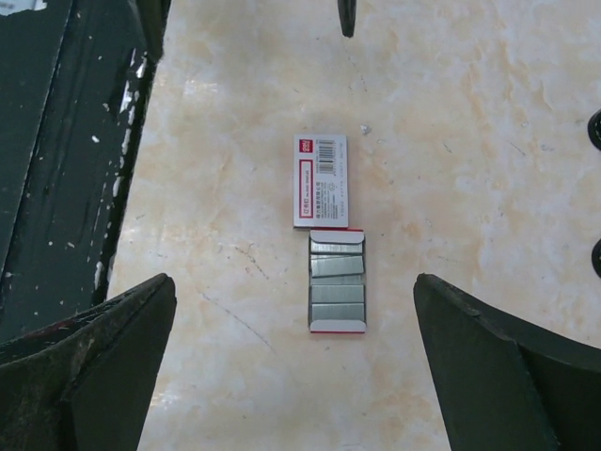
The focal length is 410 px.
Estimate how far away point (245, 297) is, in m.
0.285
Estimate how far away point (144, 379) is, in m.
0.120
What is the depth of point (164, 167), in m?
0.297
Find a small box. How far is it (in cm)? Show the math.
Pixel: (320, 150)
Endpoints: (321, 135), (321, 227)
Span in the image = 227 - 135 = 92 px
Physical span: about 6.7 cm
Distance from the camera = focal length * physical span / span in the image = 410 * 6.7 / 92 = 29.9 cm
